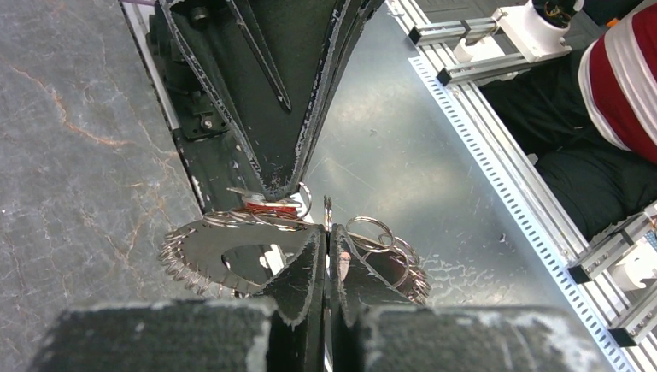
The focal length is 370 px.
> How far off is pixel (353,108) from whoever took this picture?
25 inches
> How far off is pixel (470,267) from whoever took this picture?
22 inches
> How far off is pixel (468,168) from whoever took this picture?
25 inches
> How far off is pixel (61,290) from whoever took this picture?
15 inches
> How far off is pixel (90,161) from whoever took this picture?
18 inches
> How far off is pixel (145,149) from whoever took this picture?
19 inches
> Find the real distance, not the image one, between pixel (299,56) and pixel (470,267).
20 inches
